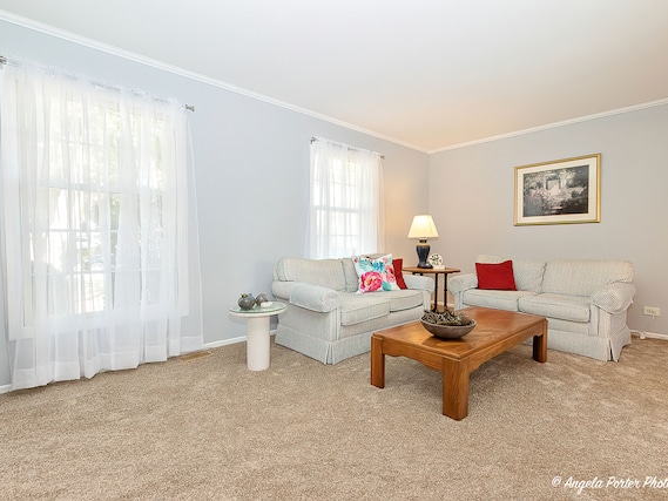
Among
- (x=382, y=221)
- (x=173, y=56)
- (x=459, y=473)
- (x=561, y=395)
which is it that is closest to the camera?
(x=459, y=473)

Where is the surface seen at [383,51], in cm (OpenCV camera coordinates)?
(40, -159, 278)

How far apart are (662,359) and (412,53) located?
3.39m

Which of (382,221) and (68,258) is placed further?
(382,221)

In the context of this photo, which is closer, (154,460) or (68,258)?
(154,460)

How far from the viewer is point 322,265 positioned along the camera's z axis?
12.5 ft

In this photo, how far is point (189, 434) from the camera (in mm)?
1917

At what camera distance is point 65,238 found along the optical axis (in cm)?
262

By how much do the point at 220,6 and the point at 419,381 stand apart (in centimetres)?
291

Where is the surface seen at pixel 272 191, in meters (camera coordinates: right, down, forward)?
(-0.67, -0.65, 3.89)

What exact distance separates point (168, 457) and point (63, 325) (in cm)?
151

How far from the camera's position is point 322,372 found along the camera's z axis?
2.78m

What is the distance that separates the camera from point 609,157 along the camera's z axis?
3987 millimetres

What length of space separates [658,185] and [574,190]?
0.78m

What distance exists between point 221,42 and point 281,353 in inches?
104

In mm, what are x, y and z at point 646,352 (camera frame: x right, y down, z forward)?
(2910, 951, 3152)

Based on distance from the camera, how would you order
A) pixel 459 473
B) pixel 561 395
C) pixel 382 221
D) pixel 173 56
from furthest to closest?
1. pixel 382 221
2. pixel 173 56
3. pixel 561 395
4. pixel 459 473

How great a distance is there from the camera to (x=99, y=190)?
2749mm

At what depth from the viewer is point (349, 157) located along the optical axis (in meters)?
4.55

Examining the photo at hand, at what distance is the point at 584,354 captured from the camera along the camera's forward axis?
303 cm

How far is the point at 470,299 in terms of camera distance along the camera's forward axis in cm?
398

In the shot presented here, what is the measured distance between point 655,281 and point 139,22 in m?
5.41
